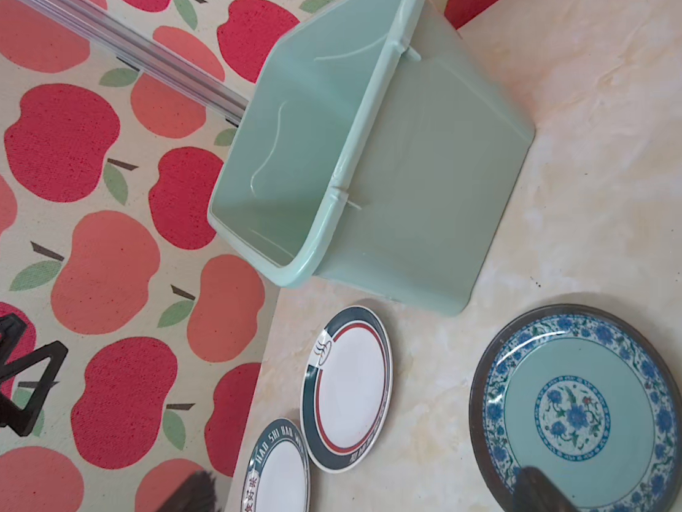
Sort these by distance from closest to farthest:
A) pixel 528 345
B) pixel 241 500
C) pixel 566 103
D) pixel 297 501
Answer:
pixel 528 345 < pixel 566 103 < pixel 297 501 < pixel 241 500

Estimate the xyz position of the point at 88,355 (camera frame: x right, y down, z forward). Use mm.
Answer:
(-384, 143, 651)

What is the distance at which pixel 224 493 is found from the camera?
740mm

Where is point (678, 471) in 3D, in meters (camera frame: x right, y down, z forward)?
(0.189, 0.113, 0.219)

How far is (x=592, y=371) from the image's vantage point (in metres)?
0.283

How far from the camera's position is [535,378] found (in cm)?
31.4

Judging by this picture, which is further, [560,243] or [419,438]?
[419,438]

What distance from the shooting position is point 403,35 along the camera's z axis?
276 millimetres

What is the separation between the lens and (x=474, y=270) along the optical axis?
1.272 ft

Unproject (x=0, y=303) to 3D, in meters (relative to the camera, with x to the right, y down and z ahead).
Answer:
(-0.473, 0.063, 0.601)

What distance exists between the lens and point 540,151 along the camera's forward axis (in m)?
0.383

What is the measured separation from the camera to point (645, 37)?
33.2cm

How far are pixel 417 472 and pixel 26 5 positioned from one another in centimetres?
83.7

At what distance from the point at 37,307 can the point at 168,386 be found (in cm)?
22.2

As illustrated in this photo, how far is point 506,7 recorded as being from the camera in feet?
1.614

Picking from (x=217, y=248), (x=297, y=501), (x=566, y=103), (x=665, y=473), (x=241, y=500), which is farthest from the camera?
(x=217, y=248)

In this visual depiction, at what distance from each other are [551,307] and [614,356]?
51 mm

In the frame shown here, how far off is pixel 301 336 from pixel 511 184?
0.391m

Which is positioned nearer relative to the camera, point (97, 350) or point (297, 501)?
point (297, 501)

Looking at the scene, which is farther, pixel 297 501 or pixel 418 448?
pixel 297 501

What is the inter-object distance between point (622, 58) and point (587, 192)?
0.117m

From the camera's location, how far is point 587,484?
26.4 cm

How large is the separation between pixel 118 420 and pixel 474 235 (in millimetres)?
608
